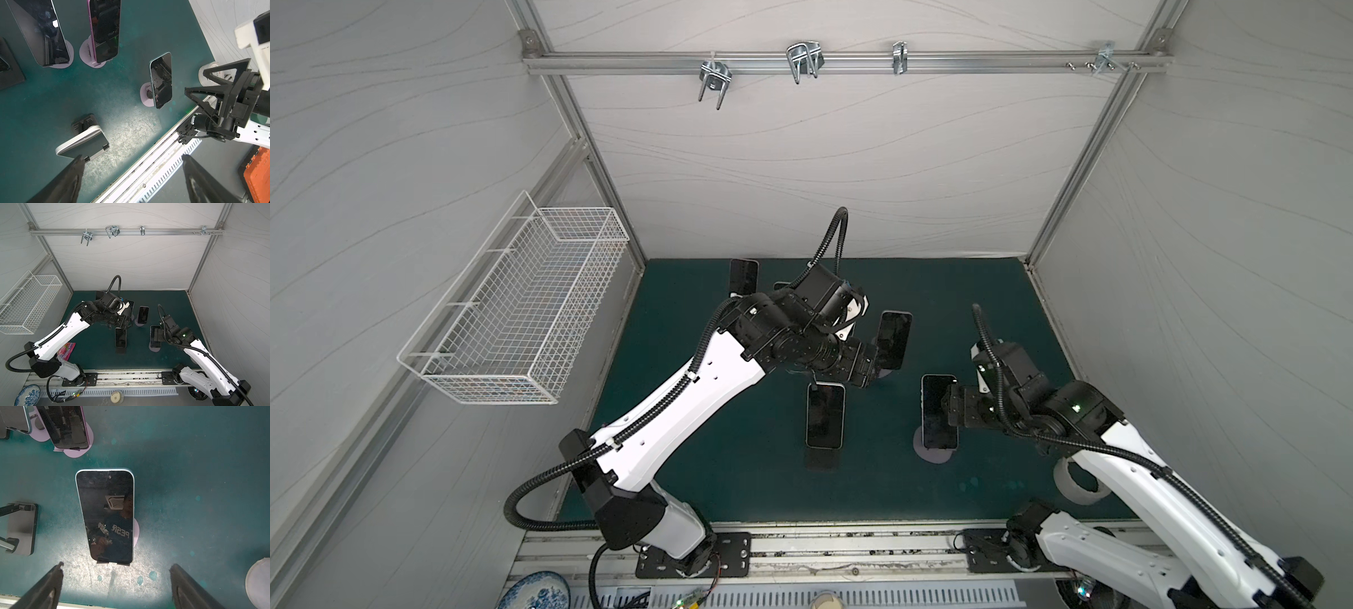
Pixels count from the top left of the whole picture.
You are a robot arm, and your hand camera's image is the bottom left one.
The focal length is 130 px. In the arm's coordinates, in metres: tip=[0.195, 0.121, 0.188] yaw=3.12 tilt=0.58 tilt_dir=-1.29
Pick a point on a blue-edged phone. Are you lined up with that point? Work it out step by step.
Blue-edged phone: pixel (105, 516)
Going straight down, the gripper lands at: (127, 542)
Offset right in the image ~ -0.026 m
Offset up in the image ~ 0.036 m
Image right, in the arm's axes = (cos(yaw), sin(yaw)) = (cos(3.12), sin(3.12)) = (-1.000, 0.022)
Image up, in the arm's axes = (-sin(yaw), cos(yaw)) = (-0.022, -1.000)
Move = offset right * image right + offset up * image up = -0.026 * (-1.000, 0.022) + 0.036 * (-0.022, -1.000) = (0.025, -0.037) m
Goal = tip + move = (0.195, 0.121) + (0.025, -0.037) = (0.220, 0.084) m
Distance to move = sqrt(0.025**2 + (-0.037)**2) = 0.045 m
Lined up (within 0.02 m)? 0.045 >= 0.02, so no
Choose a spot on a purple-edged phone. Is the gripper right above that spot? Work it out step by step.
Purple-edged phone: pixel (66, 420)
Going straight down, the gripper lands at: (127, 542)
Offset right in the image ~ -0.097 m
Offset up in the image ~ 0.182 m
Image right, in the arm's axes = (cos(yaw), sin(yaw)) = (cos(3.12), sin(3.12)) = (-1.000, 0.022)
Image up, in the arm's axes = (-sin(yaw), cos(yaw)) = (-0.022, -1.000)
Move = offset right * image right + offset up * image up = -0.097 * (-1.000, 0.022) + 0.182 * (-0.022, -1.000) = (0.093, -0.184) m
Goal = tip + move = (0.195, 0.121) + (0.093, -0.184) = (0.288, -0.063) m
Distance to move = sqrt(0.093**2 + (-0.184)**2) = 0.206 m
Lined up (within 0.02 m)? 0.206 >= 0.02, so no
